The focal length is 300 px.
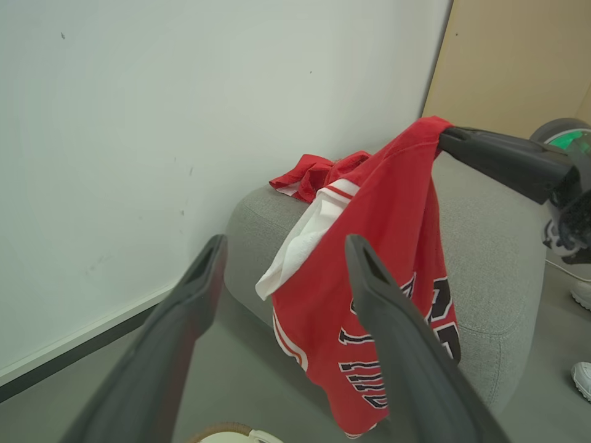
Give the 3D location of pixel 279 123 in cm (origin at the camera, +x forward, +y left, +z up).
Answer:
(79.9, 4.3, 26.2)

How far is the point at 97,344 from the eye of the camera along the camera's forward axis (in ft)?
1.95

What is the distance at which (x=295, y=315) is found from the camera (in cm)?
29.0

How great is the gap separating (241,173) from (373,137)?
2.362ft

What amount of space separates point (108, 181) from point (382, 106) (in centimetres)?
105.5

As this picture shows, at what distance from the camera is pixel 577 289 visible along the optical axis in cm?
94.9

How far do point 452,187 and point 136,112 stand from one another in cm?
66.8

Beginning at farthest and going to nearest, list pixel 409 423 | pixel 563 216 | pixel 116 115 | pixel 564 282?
1. pixel 564 282
2. pixel 116 115
3. pixel 563 216
4. pixel 409 423

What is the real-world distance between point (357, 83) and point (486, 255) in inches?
28.90

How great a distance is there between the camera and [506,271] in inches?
18.36

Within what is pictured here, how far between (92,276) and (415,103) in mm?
1522

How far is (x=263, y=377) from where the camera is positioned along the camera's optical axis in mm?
610

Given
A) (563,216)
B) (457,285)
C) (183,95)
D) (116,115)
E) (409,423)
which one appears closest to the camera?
(409,423)

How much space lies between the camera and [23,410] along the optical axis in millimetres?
465

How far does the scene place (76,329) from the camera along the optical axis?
0.55 metres

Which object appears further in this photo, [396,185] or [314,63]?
[314,63]

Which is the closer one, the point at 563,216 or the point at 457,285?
the point at 563,216

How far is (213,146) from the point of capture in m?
0.66

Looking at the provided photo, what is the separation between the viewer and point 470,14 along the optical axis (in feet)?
3.88

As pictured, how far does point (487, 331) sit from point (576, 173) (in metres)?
0.28

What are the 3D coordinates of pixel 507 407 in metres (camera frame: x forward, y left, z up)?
(0.611, -0.457, -0.399)

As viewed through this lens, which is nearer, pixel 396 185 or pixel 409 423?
pixel 409 423

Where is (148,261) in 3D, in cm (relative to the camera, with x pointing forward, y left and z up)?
(63.5, 32.3, -8.9)
